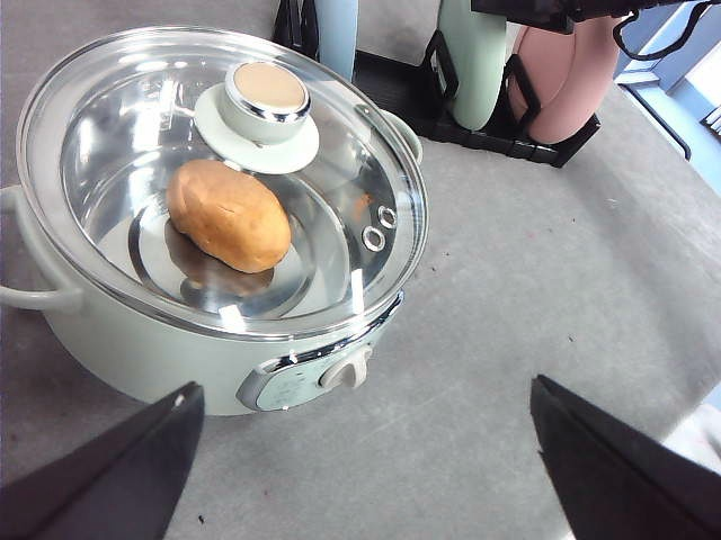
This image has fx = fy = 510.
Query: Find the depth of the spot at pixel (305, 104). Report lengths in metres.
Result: I'd say 0.284 m.
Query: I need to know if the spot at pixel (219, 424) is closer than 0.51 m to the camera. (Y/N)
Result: Y
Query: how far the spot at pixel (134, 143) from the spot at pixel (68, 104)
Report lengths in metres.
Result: It's about 0.064 m.
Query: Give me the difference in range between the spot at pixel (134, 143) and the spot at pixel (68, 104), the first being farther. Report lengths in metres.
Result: The spot at pixel (134, 143) is farther by 0.063 m.
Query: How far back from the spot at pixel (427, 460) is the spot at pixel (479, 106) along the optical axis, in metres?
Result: 0.191 m, approximately.
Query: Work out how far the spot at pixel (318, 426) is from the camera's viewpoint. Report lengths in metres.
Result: Roughly 0.389 m from the viewpoint.
